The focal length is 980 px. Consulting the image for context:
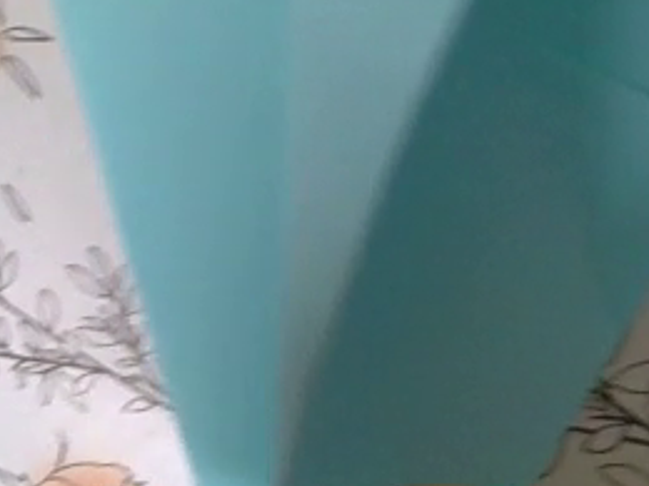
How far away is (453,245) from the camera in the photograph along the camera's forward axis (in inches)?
4.42

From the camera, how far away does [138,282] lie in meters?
0.13

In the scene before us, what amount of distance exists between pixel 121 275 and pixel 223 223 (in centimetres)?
1.6

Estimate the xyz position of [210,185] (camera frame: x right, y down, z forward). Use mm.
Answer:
(-14, -7, 120)

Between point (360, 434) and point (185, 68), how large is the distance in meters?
0.05

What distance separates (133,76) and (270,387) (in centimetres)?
4.3

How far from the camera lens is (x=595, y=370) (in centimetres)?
11.0

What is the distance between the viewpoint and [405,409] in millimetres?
117

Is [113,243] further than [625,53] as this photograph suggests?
Yes

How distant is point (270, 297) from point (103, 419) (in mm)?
30

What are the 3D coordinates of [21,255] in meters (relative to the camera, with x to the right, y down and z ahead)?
(-0.041, 0.002, 0.130)

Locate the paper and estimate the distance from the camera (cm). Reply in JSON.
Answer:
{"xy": [500, 115], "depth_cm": 10.8}

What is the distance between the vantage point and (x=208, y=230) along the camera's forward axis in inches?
4.78

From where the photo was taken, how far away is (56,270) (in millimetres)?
129

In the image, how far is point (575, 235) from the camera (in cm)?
10.8

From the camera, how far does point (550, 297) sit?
0.362 feet
